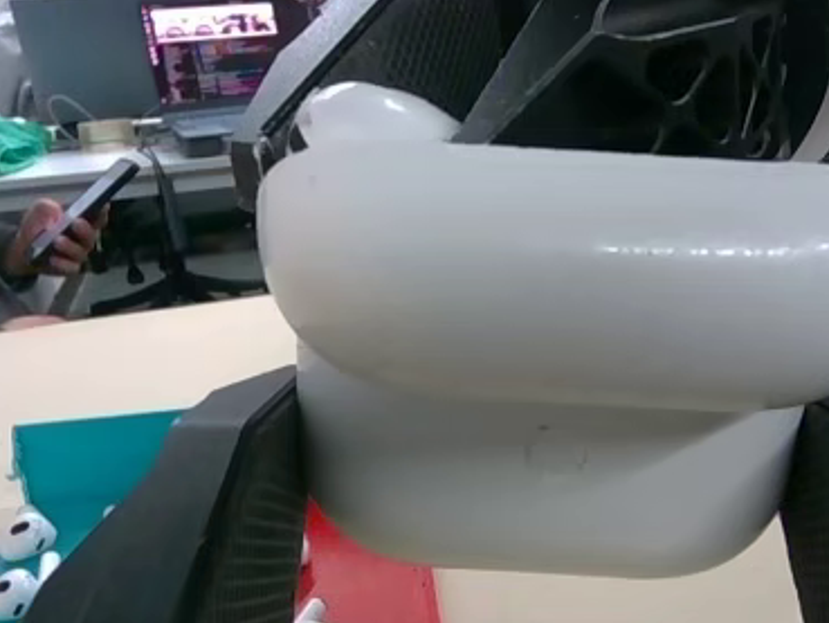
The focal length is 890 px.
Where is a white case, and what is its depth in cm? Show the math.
Position in the image: (582, 351)
Endpoints: (278, 307), (824, 396)
Size in pixels = √((824 - 278)² + (396 - 307)²) = 553 px
Actual size ≈ 4.5 cm
Depth = focal length × actual size / size in pixels = 890 × 4.5 / 553 = 7.2 cm
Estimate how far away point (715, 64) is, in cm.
11.2
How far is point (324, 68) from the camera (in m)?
0.127
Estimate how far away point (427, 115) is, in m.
0.104
